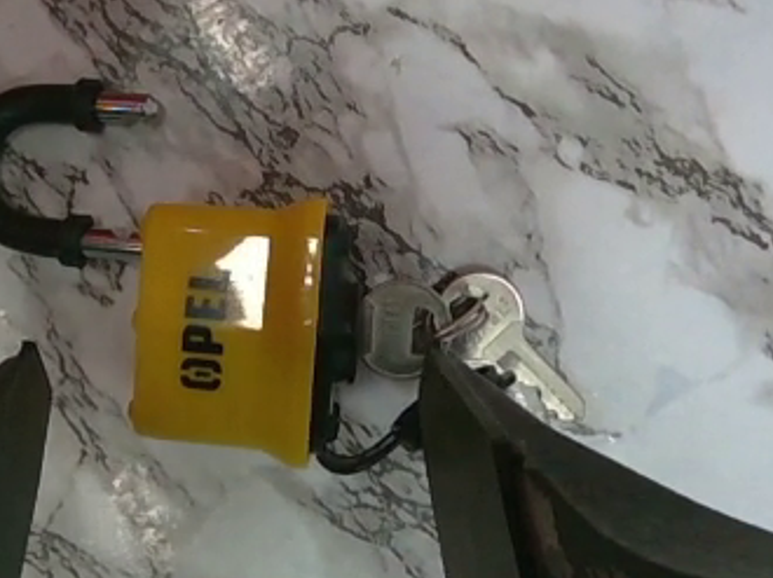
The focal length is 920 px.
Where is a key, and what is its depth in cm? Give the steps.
Location: (406, 312)
Endpoints: (373, 370), (420, 284)
Apparent span = √((420 − 373)² + (370 − 284)²) = 98 px
Physical span ≈ 1.9 cm
Distance from the camera = focal length × physical span ÷ apparent span = 920 × 1.9 ÷ 98 = 17.8 cm
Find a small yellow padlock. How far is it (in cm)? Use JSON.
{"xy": [249, 293], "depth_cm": 16.3}
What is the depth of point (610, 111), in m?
0.185
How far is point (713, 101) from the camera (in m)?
0.184
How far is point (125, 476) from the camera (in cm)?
19.7
